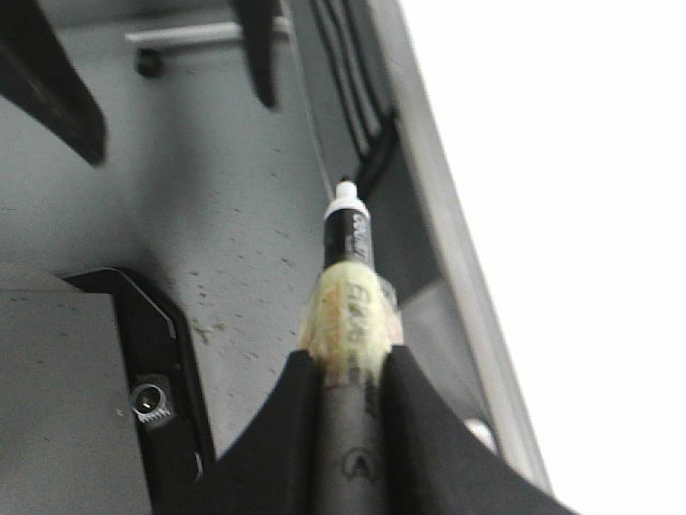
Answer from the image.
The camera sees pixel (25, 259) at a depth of 1058 millimeters.
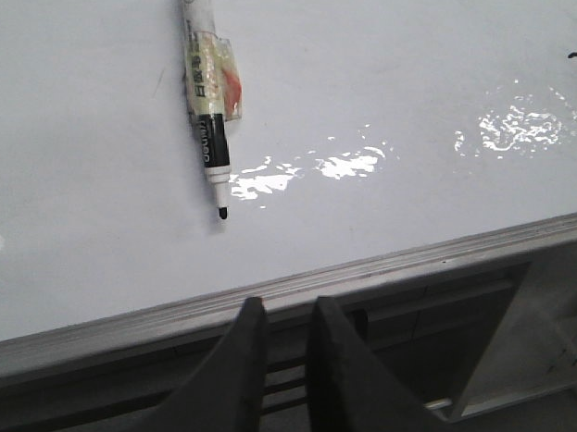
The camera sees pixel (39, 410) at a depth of 356 millimeters.
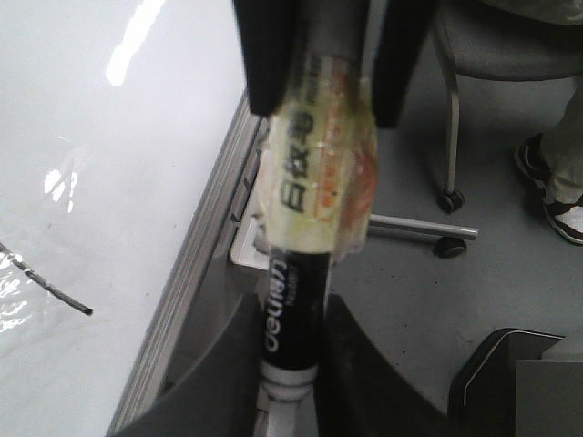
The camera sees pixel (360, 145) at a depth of 93 millimeters.
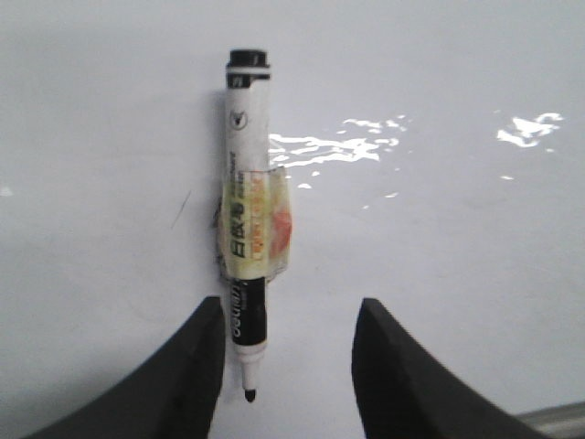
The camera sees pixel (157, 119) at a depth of 174 millimeters.
